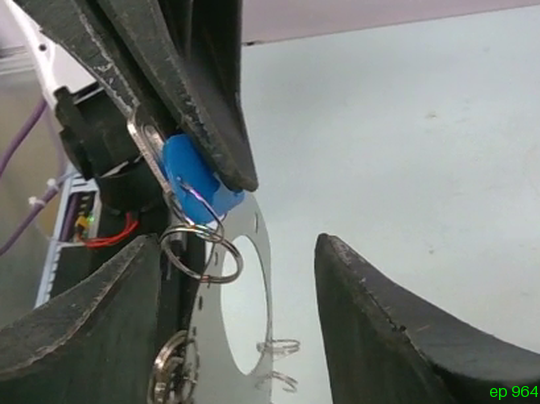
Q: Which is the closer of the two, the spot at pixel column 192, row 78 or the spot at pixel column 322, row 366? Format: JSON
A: {"value": "spot at pixel column 192, row 78"}
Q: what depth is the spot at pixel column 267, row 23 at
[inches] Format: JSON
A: {"value_in": 30.3}
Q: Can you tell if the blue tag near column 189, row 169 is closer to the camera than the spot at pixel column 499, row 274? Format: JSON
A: {"value": true}
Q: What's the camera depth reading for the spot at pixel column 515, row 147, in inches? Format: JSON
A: {"value_in": 22.0}
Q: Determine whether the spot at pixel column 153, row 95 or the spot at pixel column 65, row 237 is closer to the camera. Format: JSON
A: {"value": "spot at pixel column 153, row 95"}
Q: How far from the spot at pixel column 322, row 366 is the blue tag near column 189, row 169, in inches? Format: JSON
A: {"value_in": 13.3}
